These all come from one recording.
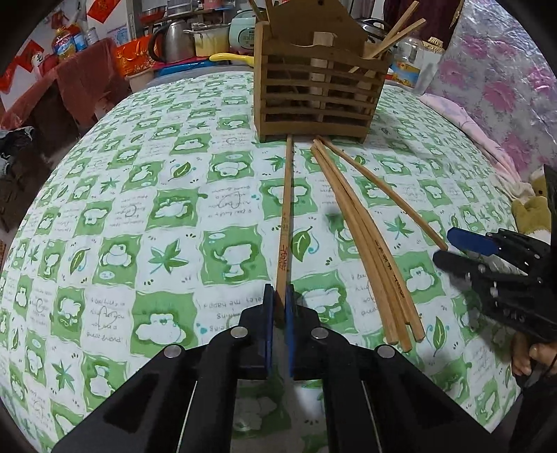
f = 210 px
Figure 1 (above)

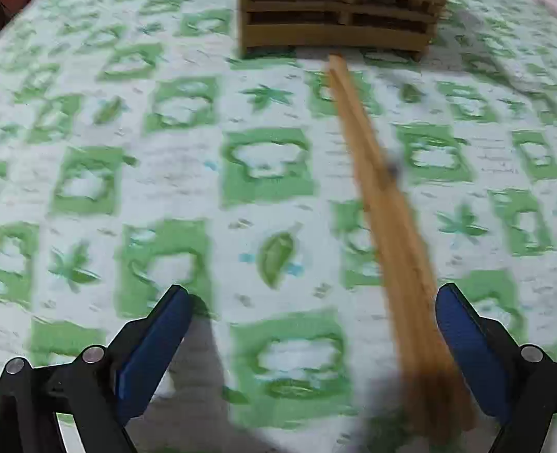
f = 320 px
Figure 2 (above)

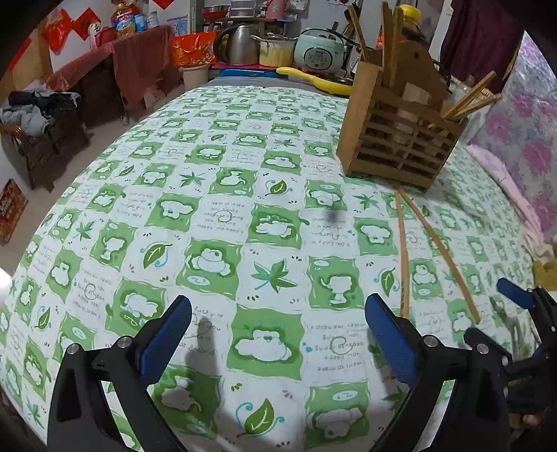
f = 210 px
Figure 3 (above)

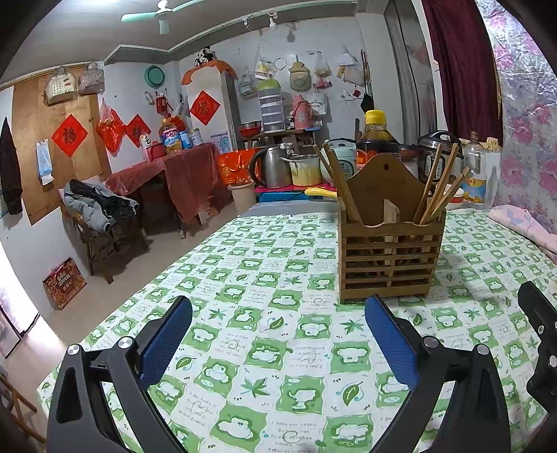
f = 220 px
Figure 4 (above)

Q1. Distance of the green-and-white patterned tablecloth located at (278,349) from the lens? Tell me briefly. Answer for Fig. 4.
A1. 216 millimetres.

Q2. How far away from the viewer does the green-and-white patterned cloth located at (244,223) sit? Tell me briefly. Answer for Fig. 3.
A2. Roughly 174 millimetres from the viewpoint.

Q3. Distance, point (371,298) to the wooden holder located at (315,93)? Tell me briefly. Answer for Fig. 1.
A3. I'd say 203 millimetres.

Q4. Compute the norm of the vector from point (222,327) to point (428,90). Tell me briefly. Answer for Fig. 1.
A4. Roughly 965 millimetres.

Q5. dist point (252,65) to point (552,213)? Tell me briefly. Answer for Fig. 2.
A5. They're about 214 millimetres apart.

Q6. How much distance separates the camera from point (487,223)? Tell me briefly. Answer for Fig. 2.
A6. Roughly 140 millimetres from the viewpoint.

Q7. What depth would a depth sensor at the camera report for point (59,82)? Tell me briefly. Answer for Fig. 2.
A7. Maybe 177 millimetres.

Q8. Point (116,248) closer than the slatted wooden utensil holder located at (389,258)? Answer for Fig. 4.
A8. No.

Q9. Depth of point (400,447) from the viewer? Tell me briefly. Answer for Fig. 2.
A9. That's 96 millimetres.

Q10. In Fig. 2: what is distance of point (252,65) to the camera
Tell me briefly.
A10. It's roughly 183 millimetres from the lens.

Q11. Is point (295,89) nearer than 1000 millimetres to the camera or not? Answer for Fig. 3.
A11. Yes.

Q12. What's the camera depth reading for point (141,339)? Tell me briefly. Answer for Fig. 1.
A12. Estimated at 98 millimetres.

